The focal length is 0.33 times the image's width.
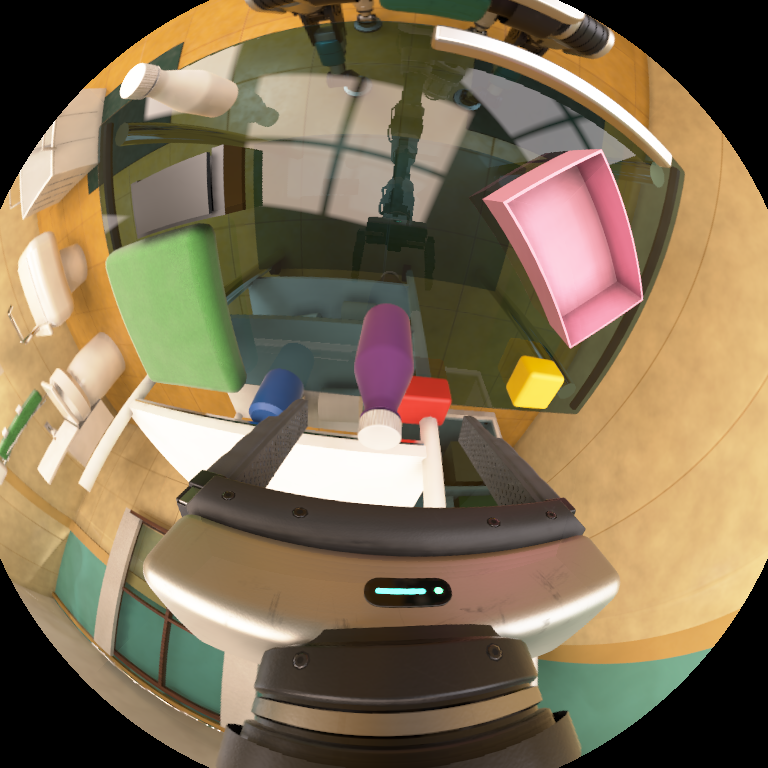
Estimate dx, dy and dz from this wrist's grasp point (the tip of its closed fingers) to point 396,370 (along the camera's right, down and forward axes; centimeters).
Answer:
(1.0, -4.3, 1.7)

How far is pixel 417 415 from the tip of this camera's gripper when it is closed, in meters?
0.171

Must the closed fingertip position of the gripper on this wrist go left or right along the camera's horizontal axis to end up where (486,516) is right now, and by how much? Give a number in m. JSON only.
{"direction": "right", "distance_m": 0.031}

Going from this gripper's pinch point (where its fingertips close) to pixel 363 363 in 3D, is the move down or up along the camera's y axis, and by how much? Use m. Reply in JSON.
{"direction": "up", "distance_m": 0.050}

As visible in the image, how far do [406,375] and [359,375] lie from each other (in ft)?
0.141

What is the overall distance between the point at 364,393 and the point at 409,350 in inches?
2.66

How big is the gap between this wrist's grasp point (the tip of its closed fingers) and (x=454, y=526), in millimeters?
143

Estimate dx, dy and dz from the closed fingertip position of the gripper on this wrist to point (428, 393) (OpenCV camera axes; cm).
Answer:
(6.1, -1.8, 14.8)

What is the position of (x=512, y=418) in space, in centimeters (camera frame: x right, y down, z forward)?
(85.9, 23.1, 154.1)

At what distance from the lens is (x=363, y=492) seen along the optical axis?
1.353 feet

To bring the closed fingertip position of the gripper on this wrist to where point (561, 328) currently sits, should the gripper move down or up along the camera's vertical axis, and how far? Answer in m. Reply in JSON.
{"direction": "up", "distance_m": 0.099}

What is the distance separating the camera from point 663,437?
53.5cm

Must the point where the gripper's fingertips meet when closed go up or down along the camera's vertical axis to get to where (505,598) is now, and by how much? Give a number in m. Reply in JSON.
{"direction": "down", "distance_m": 0.017}

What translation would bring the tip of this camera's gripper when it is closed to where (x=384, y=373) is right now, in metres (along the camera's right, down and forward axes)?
(-0.001, -0.040, 0.012)

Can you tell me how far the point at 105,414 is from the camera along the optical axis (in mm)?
1146

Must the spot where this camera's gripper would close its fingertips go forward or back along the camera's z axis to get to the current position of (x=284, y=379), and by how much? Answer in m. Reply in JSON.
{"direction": "forward", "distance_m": 0.165}

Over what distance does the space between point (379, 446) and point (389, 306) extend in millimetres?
173

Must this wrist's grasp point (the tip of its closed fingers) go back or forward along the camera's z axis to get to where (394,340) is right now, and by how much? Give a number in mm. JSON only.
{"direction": "forward", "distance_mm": 36}

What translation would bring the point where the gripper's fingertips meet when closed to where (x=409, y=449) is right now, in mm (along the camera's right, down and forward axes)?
(33, 56, 124)

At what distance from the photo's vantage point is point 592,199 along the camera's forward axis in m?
0.173
